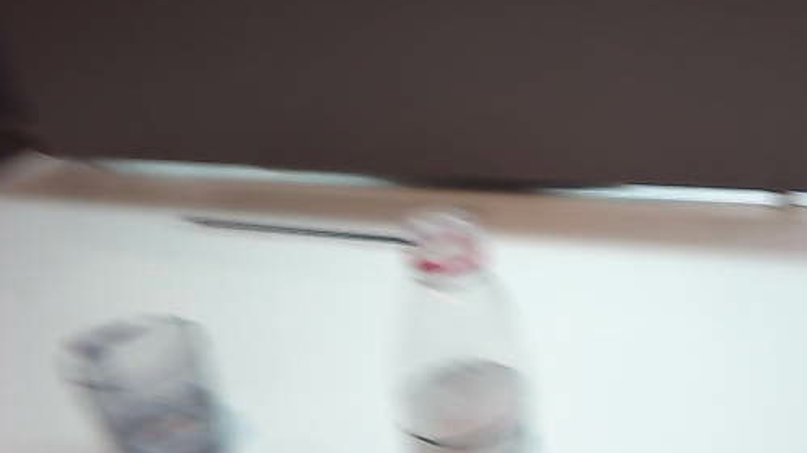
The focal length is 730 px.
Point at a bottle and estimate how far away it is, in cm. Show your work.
Position in the image: (463, 384)
Edges: (400, 415), (524, 403)
Size in the image = √((524 - 400)² + (415 - 403)²) = 125 px
Real size ≈ 6.0 cm
Distance = focal length × real size / size in the image = 730 × 6.0 / 125 = 35.0 cm
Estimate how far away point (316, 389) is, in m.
0.61
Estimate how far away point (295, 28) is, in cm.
86.4
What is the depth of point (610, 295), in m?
0.68
